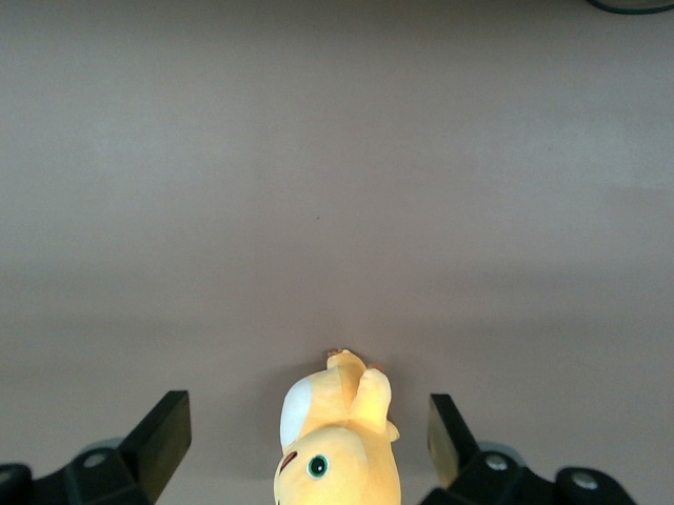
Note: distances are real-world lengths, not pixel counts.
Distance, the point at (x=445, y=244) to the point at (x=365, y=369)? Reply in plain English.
Roughly 19.5 cm in a straight line.

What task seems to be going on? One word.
Grasping

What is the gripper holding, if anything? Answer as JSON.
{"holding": null}

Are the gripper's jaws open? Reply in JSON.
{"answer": "yes"}

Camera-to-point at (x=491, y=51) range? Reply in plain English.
Estimated at 50.8 cm.

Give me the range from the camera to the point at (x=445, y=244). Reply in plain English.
It's about 53.3 cm away.

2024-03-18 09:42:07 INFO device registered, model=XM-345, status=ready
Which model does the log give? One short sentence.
The model in the log is XM-345.

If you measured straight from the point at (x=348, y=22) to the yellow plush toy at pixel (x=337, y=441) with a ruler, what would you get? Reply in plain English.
Around 47.1 cm.

